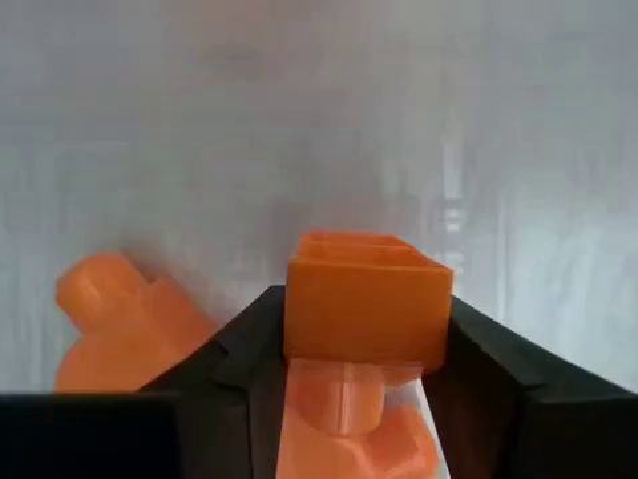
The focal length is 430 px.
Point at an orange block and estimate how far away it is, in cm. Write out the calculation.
Location: (367, 312)
Edge pixels: (287, 291), (450, 308)
Size in the image = √((450 − 287)² + (308 − 291)²) = 164 px
True size ≈ 3.1 cm
Depth = focal length × true size ÷ size in the image = 430 × 3.1 ÷ 164 = 8.1 cm
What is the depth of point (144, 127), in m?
0.16
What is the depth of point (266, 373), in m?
0.07
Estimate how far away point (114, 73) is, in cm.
16.0
